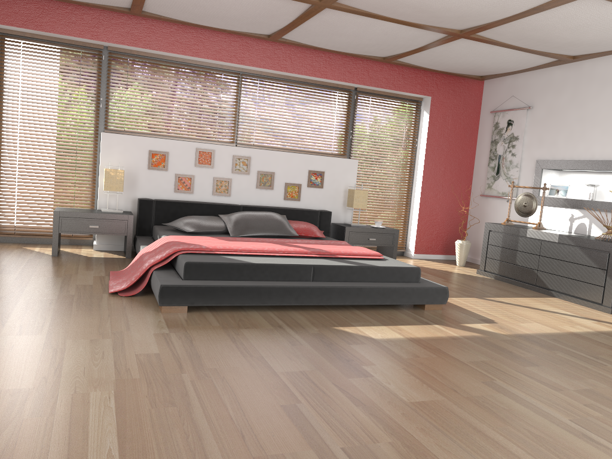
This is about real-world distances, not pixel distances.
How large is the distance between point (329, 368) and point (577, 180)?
4.56 m

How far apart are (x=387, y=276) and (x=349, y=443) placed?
89.0 inches

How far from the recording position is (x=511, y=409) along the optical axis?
2334 millimetres

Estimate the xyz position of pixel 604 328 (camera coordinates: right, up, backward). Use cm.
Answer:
(226, -75, -401)

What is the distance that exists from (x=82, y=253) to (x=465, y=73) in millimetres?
4859

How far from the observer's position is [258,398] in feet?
7.22

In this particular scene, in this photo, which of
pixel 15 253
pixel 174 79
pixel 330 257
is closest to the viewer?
pixel 330 257

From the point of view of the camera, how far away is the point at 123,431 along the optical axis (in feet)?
6.02

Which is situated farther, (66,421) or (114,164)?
(114,164)

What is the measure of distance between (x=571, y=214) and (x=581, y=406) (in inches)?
147

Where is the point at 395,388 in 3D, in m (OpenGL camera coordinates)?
(0.42, -0.74, -2.45)

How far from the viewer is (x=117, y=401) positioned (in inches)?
81.3

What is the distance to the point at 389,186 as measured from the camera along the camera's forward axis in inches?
273

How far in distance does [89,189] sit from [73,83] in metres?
1.09

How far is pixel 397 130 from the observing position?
22.5 ft

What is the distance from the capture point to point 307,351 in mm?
2866

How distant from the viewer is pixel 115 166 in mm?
5135

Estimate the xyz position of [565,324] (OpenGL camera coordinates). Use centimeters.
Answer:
(198, -72, -404)

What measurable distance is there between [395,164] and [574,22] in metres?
3.01

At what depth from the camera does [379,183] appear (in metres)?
6.87

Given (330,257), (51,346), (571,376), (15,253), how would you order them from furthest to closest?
(15,253) → (330,257) → (571,376) → (51,346)

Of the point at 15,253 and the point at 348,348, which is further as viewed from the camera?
the point at 15,253

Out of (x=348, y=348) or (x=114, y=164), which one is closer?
(x=348, y=348)
